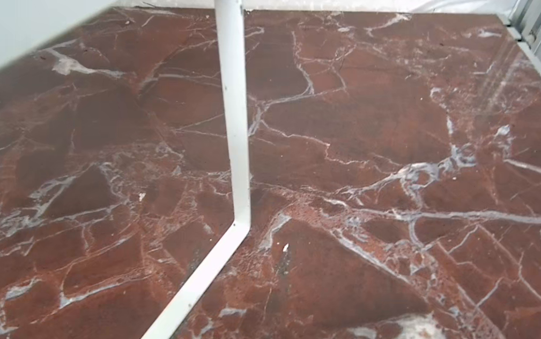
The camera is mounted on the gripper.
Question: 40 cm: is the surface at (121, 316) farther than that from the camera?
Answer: No.

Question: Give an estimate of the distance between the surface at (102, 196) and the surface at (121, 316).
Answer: The distance is about 8.3 cm.

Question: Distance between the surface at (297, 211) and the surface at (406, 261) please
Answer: Around 7.3 cm.

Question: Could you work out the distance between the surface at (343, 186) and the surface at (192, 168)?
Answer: Just about 10.8 cm.

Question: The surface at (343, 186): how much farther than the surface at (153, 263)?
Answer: The gap is 4.1 cm.

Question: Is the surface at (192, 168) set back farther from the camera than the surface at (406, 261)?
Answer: Yes.

